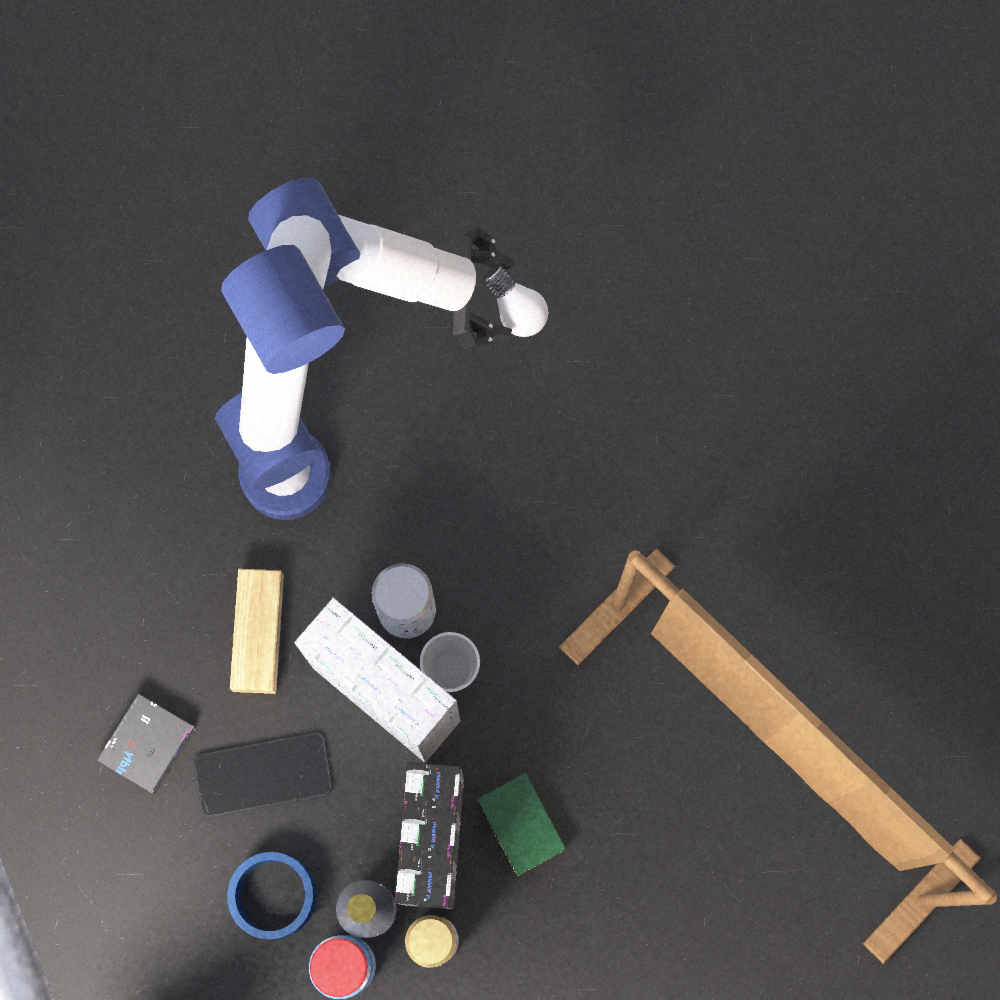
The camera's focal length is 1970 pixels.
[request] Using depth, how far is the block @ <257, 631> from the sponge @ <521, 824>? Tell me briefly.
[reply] 0.37 metres
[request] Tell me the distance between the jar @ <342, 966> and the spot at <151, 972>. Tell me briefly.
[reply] approx 0.25 metres
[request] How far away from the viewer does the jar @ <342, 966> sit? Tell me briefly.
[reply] 2.06 metres from the camera.
